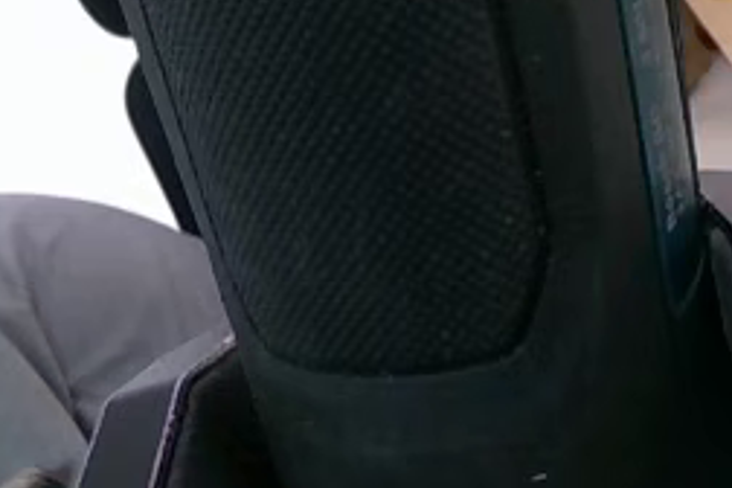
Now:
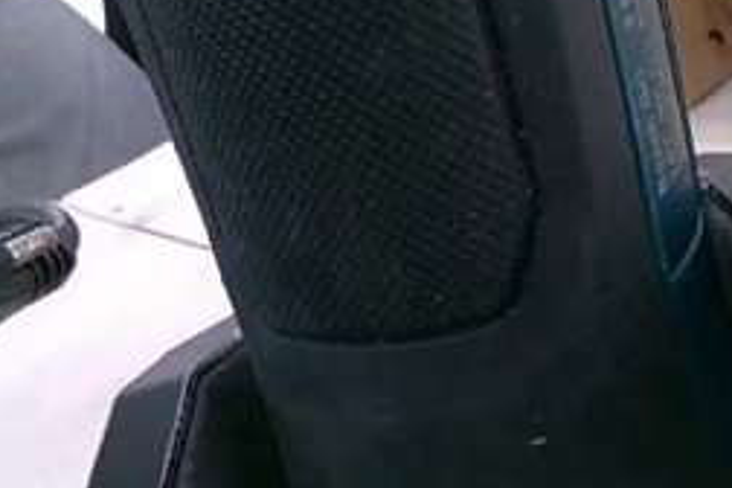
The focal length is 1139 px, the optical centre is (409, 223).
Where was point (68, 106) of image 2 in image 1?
[155, 305]
